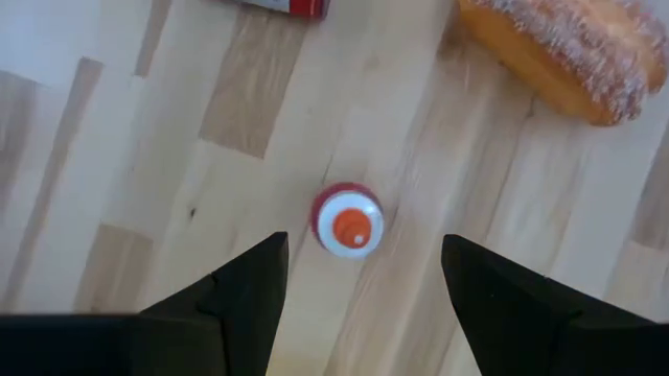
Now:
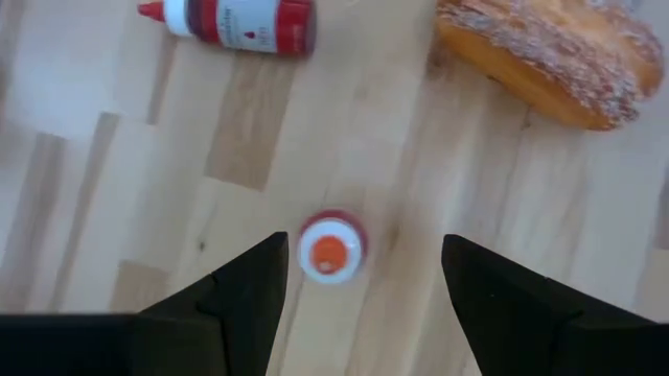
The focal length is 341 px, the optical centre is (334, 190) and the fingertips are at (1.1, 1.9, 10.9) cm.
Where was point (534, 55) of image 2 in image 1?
[557, 45]
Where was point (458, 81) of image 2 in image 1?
[469, 64]
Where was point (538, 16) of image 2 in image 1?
[567, 4]
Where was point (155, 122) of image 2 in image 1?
[144, 74]
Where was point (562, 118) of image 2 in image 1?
[567, 111]
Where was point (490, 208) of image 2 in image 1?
[488, 195]
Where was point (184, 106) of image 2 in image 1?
[179, 59]
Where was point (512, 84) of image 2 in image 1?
[525, 72]
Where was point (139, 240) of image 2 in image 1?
[123, 202]
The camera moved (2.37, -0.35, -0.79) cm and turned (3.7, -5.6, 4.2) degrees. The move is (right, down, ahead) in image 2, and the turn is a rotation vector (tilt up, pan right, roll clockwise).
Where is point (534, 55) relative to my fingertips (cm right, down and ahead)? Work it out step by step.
Same point in image 1: (557, 45)
Lens distortion: small
Corrected for the turn = (557, 45) rotated by (-3.7, 5.6, -4.2) degrees = (589, 44)
Shift in x = 589 - 534 = 55 px
Pixels from centre = 589 - 334 = 255 px
Depth = (focal length × move right - pixels from centre × move ahead) / shift = (341 × 2.37 - 255 × (-0.79)) / 55 = (808.17 - (-201.45)) / 55 = 1009.62 / 55 = 18.4 cm
Right of the camera = (x - centre x) × depth / focal length = (534 - 334) × 18.4 / 341 = 10.8 cm
Down from the camera = (y - centre y) × depth / focal length = (55 - 190) × 18.4 / 341 = -7.3 cm
From the fingertips = (right, down, depth) - fingertips = (10.8, -7.3, 18.4) - (1.1, 1.9, 10.9) = (9.7, -9.2, 7.5) cm
Between the fingers? no
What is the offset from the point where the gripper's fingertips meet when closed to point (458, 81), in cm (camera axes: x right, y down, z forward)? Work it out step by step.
Same point in image 1: (469, 64)
Lens distortion: small
Corrected for the turn = (469, 64) rotated by (-3.7, 5.6, -4.2) degrees = (496, 73)
Shift in x = 496 - 458 = 38 px
Pixels from centre = 496 - 334 = 162 px
Depth = (focal length × move right - pixels from centre × move ahead) / shift = (341 × 2.37 - 162 × (-0.79)) / 38 = (808.17 - (-127.98)) / 38 = 936.15 / 38 = 24.6 cm
Right of the camera = (x - centre x) × depth / focal length = (458 - 334) × 24.6 / 341 = 8.9 cm
Down from the camera = (y - centre y) × depth / focal length = (81 - 190) × 24.6 / 341 = -7.9 cm
From the fingertips = (right, down, depth) - fingertips = (8.9, -7.9, 24.6) - (1.1, 1.9, 10.9) = (7.8, -9.8, 13.7) cm
Between the fingers? no
